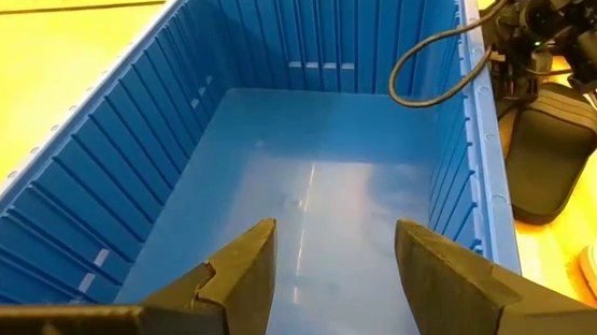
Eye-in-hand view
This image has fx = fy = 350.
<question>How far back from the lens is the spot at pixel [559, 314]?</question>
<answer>5 centimetres</answer>
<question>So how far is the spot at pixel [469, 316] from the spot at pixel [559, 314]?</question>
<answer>2 centimetres</answer>
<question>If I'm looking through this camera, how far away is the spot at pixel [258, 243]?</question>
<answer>8 centimetres</answer>
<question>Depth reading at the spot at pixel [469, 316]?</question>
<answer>7 centimetres</answer>
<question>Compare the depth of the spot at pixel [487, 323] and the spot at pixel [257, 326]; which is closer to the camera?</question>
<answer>The spot at pixel [487, 323]</answer>
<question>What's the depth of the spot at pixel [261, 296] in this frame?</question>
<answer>8 centimetres</answer>
